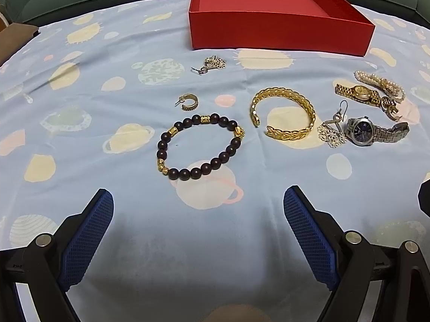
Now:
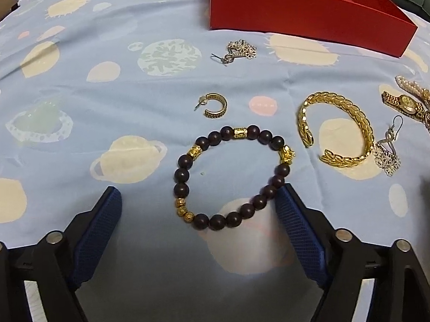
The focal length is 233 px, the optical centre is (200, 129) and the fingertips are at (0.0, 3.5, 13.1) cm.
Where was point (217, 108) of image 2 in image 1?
[190, 103]
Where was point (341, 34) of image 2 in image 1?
[304, 43]
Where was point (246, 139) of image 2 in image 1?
[210, 123]
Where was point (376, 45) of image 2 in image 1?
[338, 48]
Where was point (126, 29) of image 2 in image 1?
[130, 53]
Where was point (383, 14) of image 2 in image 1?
[345, 21]
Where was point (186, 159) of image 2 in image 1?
[166, 135]
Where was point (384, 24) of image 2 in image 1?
[344, 30]
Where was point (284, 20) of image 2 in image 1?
[253, 37]
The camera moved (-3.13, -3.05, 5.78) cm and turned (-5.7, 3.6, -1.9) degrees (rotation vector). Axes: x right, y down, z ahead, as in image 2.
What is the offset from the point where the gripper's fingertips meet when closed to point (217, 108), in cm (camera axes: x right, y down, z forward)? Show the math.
Match in image 1: (190, 103)
Lens distortion: small
Without the rotation = (190, 103) rotated by (5.7, -3.6, 1.9) degrees = (176, 78)
Parallax in x = 176 - 217 = -41 px
Pixels from centre = 176 - 200 = -24 px
Depth = (focal length · move right - pixels from centre · move ahead) / parallax = (233 · (-3.13) - (-24) · 5.78) / (-41) = (-729.29 - (-138.72)) / (-41) = -590.57 / (-41) = 14.4 cm
Right of the camera = (x - centre x) · depth / focal length = (217 - 200) · 14.4 / 233 = 1.1 cm
Down from the camera = (y - centre y) · depth / focal length = (108 - 129) · 14.4 / 233 = -1.3 cm
Offset = (right, down, depth) - fingertips = (1.1, -1.3, 14.4) - (0.0, 3.5, 13.1) = (1.1, -4.8, 1.3) cm
Would closing now pinch that exact spot? no
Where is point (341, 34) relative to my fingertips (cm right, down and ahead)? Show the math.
Match in image 1: (304, 43)
Lens distortion: too large to triangulate
Estimated depth ≈ 18.8 cm
Right of the camera ≈ 14.2 cm
Down from the camera ≈ -9.5 cm
Offset = (right, down, depth) - fingertips = (14.2, -9.5, 18.8) - (0.0, 3.5, 13.1) = (14.2, -13.0, 5.7) cm
Would closing now pinch that exact spot? no
